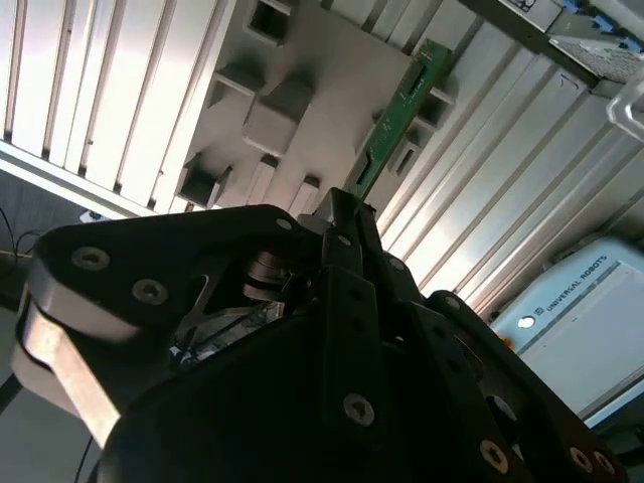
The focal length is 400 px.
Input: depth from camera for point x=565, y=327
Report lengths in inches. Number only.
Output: 17.6
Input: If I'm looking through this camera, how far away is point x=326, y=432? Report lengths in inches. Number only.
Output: 2.4
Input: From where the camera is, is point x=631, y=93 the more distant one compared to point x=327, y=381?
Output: Yes
